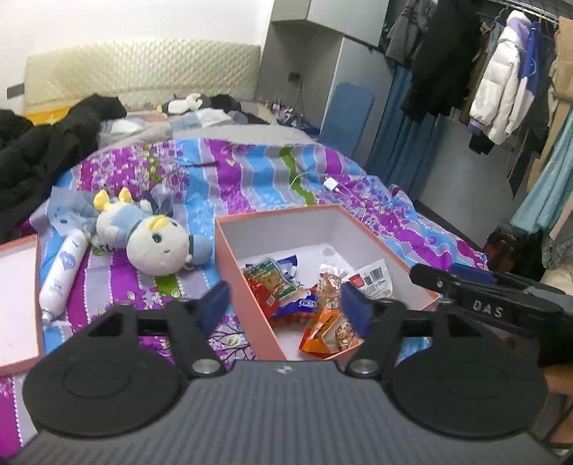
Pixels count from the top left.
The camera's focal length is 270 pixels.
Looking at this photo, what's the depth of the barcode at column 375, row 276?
51.6 centimeters
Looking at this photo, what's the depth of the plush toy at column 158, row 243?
46.5 centimeters
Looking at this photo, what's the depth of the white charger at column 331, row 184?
99.7 centimeters
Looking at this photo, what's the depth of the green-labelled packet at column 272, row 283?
47.9 centimeters
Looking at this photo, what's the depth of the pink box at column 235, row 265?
42.6 centimeters
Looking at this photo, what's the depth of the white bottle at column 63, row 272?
38.4 centimeters
